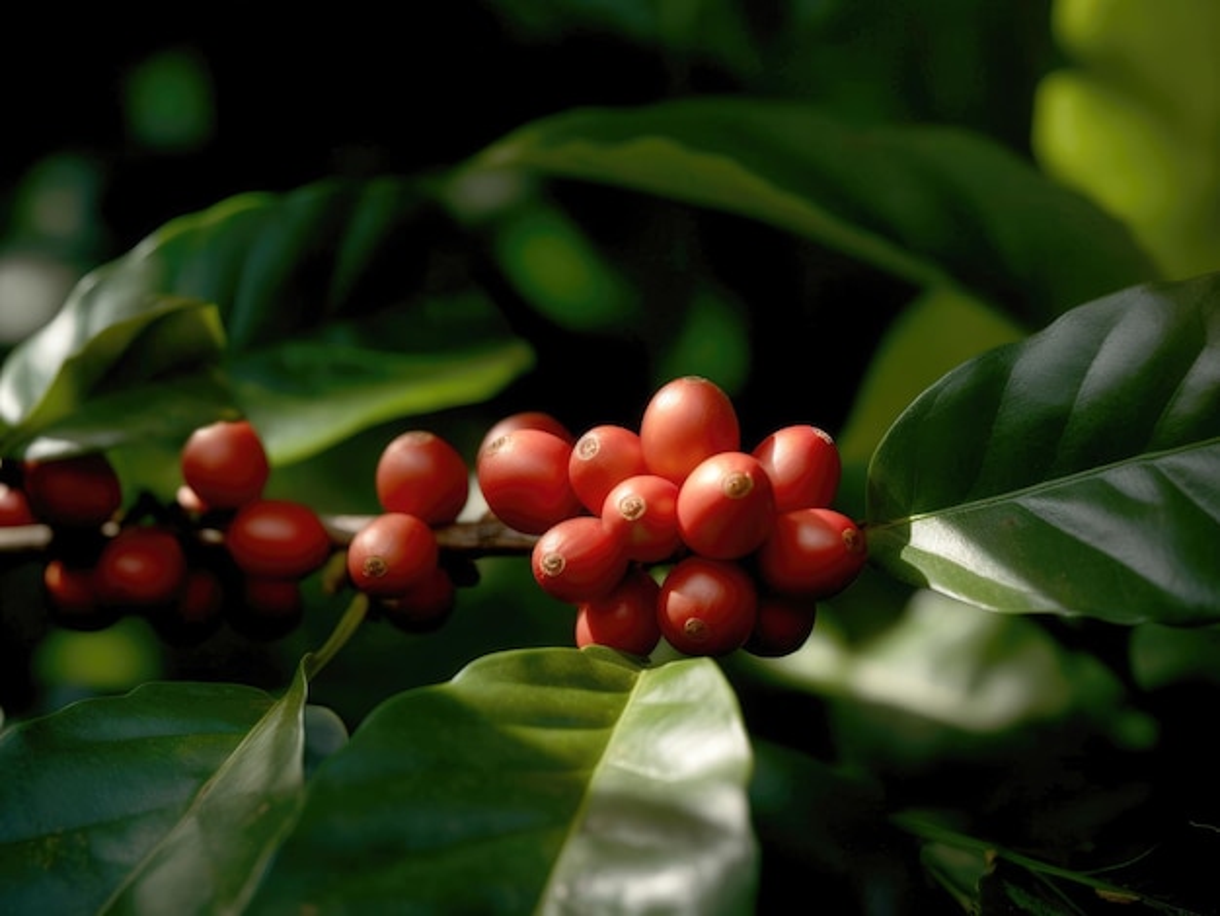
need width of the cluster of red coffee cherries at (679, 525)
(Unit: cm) 5.3 centimeters
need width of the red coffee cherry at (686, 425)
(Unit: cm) 1.4 centimeters
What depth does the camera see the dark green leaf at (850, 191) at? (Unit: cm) 32.5 centimeters
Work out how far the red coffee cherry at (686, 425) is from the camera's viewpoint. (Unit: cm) 22.8 centimeters
